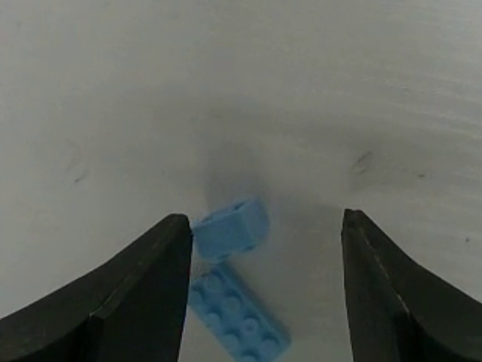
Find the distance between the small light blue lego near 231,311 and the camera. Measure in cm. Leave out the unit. 17.0
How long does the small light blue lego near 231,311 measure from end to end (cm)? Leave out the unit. 3.1
